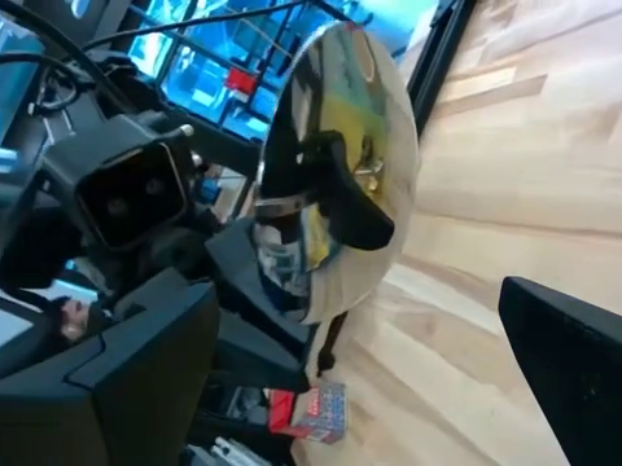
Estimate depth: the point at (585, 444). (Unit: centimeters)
7.7
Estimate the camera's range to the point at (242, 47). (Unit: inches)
169.8
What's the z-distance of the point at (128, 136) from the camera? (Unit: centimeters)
18.6
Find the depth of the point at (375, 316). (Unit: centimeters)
53.7
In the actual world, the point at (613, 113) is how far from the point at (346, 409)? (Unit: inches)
16.4
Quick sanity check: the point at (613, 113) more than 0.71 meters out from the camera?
no
